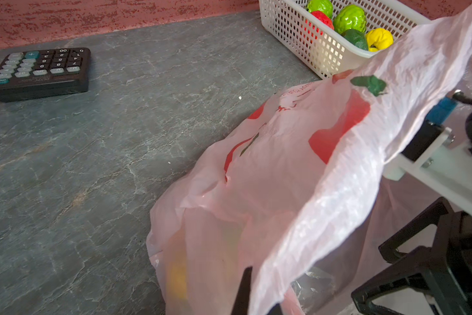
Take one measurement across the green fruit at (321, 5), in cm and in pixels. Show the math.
Real size ≈ 6.5 cm
Edge pixels: (307, 0), (333, 9)
Size in the image = sqrt((333 - 307)^2 + (9 - 0)^2) = 28 px
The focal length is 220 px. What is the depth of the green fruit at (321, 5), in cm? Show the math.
Distance from the camera = focal length * real size / size in the image = 220 * 6.5 / 28 = 51.1 cm
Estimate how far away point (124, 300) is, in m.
0.214
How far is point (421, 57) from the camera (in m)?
0.109
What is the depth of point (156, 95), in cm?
37.6
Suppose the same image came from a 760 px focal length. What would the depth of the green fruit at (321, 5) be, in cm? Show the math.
Distance from the camera = focal length * real size / size in the image = 760 * 6.5 / 28 = 176.4 cm
